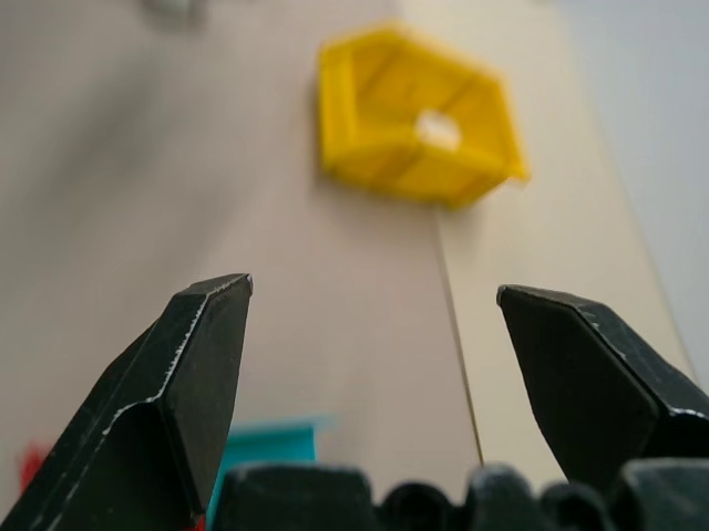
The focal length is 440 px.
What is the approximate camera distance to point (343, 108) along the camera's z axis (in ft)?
1.092

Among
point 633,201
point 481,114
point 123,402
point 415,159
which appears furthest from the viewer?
point 633,201

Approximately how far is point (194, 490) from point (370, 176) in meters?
0.302

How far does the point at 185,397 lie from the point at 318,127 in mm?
324

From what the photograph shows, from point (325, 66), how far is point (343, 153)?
0.085 m

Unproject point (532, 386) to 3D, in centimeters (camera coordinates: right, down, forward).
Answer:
(3.6, 2.4, 8.6)

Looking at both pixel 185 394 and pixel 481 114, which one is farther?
pixel 481 114

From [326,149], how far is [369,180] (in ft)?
0.148

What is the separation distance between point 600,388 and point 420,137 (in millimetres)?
259

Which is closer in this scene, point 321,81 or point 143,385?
point 143,385

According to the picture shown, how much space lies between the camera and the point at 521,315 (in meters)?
0.091

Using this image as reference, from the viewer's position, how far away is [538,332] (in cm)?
8.3

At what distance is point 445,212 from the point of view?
15.78 inches

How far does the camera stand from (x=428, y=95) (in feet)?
1.255

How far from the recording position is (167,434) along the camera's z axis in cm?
5.8

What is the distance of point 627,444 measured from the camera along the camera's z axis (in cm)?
6.1

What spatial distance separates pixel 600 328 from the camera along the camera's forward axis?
0.068 meters

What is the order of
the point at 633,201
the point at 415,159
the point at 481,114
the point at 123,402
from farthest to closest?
the point at 633,201
the point at 481,114
the point at 415,159
the point at 123,402

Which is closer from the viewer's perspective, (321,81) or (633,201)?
(321,81)

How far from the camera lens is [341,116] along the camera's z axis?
331 mm

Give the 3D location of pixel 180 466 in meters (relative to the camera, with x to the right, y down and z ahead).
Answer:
(-0.024, 0.029, 0.061)

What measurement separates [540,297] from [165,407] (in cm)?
6.7

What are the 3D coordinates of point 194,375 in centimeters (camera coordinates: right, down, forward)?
(-2.3, 1.7, 6.4)
